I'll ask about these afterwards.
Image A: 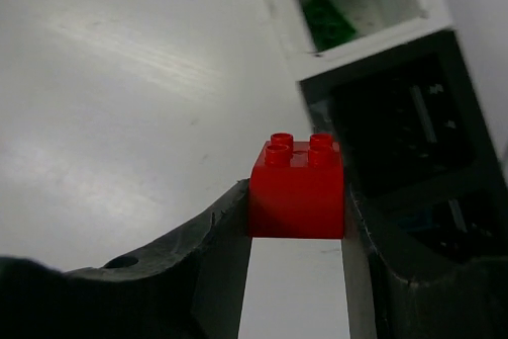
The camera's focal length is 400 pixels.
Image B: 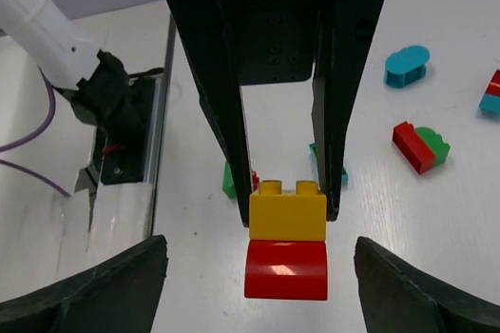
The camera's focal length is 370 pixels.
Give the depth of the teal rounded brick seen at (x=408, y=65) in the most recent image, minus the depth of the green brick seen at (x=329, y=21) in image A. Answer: 0.178 meters.
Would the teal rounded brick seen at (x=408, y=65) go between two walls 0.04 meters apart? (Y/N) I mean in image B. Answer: N.
